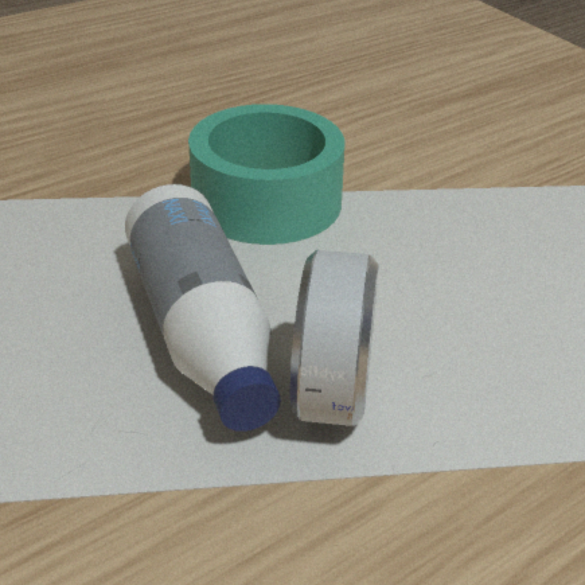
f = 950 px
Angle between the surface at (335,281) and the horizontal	12 degrees
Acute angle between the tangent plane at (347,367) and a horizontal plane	68 degrees
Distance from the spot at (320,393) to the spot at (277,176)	19 cm
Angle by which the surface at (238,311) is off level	29 degrees
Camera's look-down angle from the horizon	38 degrees
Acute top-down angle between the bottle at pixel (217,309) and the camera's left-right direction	71 degrees
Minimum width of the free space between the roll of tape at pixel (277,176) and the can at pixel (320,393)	10 cm
